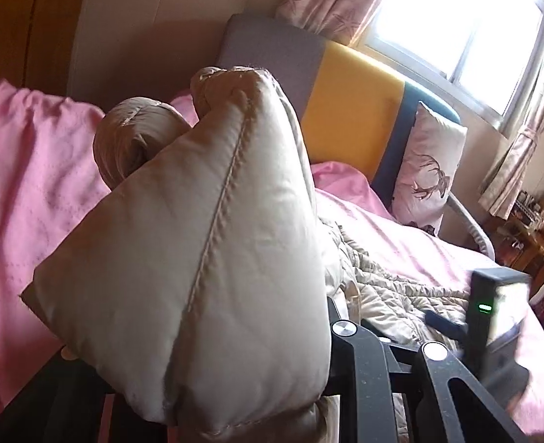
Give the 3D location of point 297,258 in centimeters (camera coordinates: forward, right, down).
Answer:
(7.6, 0.6, 0.9)

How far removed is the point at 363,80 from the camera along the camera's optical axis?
1134 millimetres

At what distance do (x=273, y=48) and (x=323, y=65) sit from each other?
0.696 feet

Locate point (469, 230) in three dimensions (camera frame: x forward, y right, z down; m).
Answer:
(1.113, 0.847, 0.052)

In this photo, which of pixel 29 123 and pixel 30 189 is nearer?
pixel 30 189

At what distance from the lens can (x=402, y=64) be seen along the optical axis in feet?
4.49

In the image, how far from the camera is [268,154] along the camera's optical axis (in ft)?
0.25

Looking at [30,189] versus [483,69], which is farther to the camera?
[483,69]

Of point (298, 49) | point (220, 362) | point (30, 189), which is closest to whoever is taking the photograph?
point (220, 362)

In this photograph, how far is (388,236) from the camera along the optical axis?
2.016 feet

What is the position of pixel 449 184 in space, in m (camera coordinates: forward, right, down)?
(1.257, 0.840, -0.157)

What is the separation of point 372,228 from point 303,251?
22.74 inches

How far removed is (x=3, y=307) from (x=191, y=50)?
138.5 centimetres

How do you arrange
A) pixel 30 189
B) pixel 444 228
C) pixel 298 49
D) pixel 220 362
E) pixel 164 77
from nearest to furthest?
pixel 220 362 → pixel 30 189 → pixel 298 49 → pixel 164 77 → pixel 444 228

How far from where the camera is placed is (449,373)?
0.07 m

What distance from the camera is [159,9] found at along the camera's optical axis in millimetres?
1112

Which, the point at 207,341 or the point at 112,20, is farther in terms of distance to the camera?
the point at 112,20

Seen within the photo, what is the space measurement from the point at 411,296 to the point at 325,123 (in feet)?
3.19

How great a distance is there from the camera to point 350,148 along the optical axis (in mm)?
1225

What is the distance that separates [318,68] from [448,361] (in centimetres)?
122.5

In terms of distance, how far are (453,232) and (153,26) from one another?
2.14 meters

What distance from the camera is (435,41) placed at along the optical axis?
4.342ft

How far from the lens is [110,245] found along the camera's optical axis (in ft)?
0.20
